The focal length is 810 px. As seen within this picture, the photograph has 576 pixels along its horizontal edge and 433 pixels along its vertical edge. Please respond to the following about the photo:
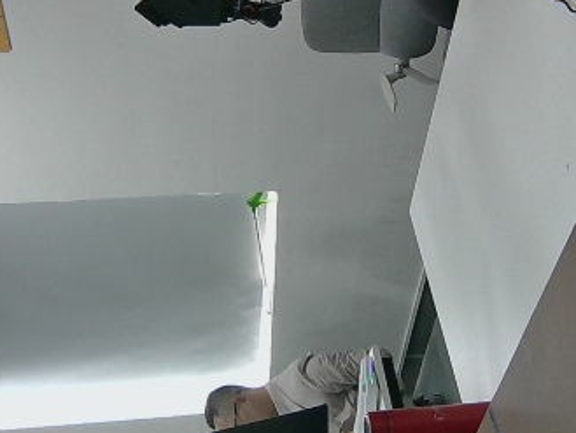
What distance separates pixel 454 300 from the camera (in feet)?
5.017

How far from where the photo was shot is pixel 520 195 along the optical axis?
119.0 centimetres

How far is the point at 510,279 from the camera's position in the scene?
1248 mm

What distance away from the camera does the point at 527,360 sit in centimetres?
94.2

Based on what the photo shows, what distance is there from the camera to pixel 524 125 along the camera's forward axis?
3.807 feet

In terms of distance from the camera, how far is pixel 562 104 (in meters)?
1.037

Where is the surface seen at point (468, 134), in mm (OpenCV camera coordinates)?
(316, -144, 1400)

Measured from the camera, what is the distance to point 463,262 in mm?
1460

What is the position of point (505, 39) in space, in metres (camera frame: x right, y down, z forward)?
(0.332, -0.271, 1.214)

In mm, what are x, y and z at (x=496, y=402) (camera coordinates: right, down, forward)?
(271, 241, 1056)

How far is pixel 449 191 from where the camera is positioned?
1517mm

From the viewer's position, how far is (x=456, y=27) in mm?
1427
